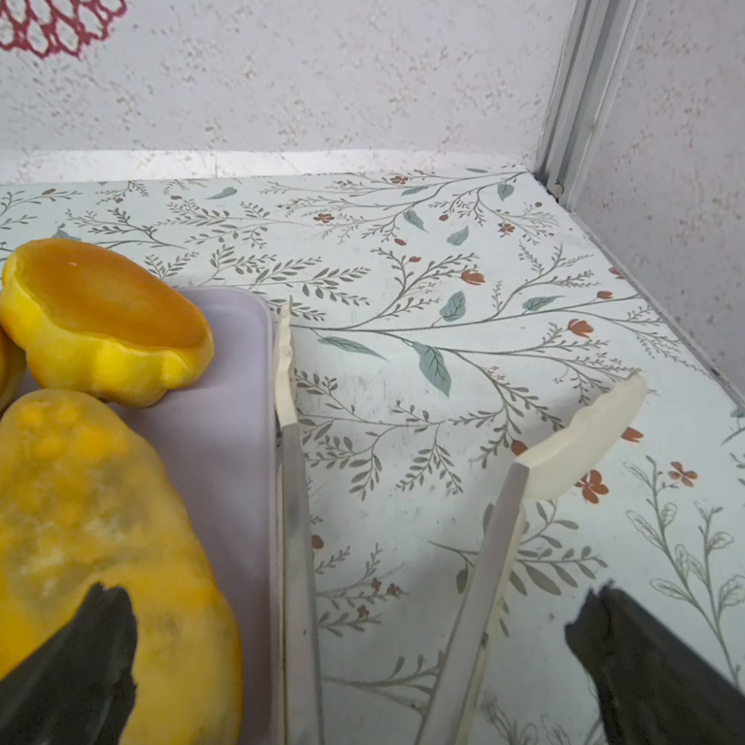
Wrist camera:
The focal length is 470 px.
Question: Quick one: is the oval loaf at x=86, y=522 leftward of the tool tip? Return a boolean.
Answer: true

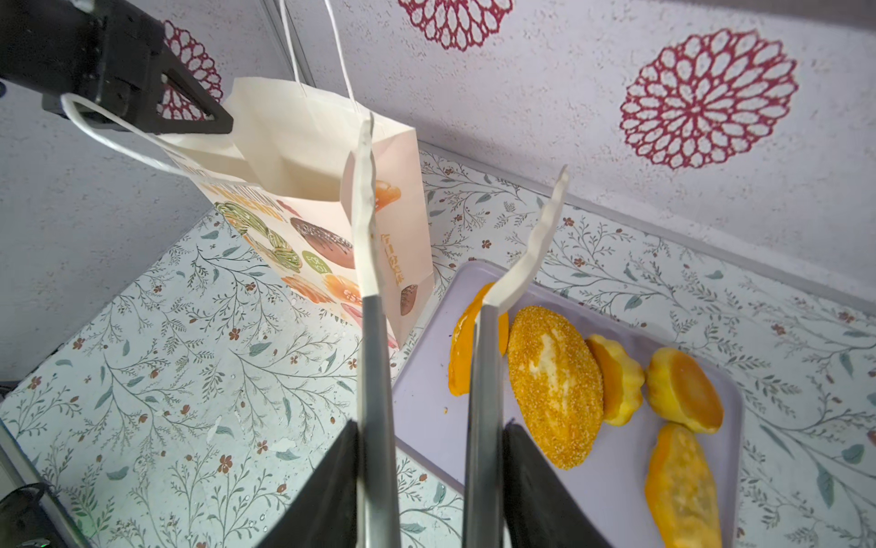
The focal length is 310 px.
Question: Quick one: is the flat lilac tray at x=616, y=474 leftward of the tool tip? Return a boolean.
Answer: false

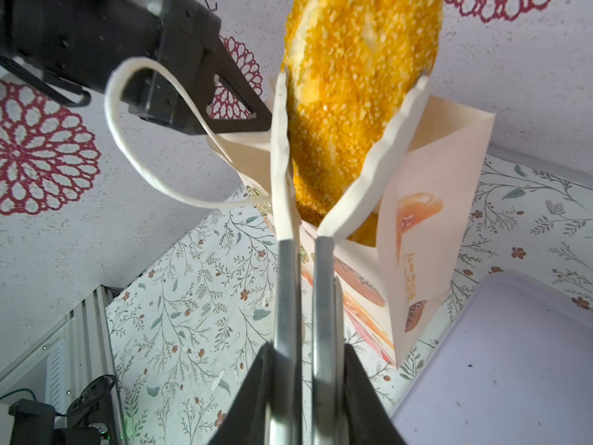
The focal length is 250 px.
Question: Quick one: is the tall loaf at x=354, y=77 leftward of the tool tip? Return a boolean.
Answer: false

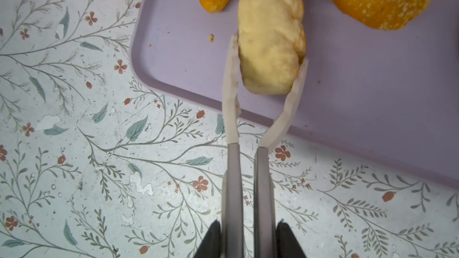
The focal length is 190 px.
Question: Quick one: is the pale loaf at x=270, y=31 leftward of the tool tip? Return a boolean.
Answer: false

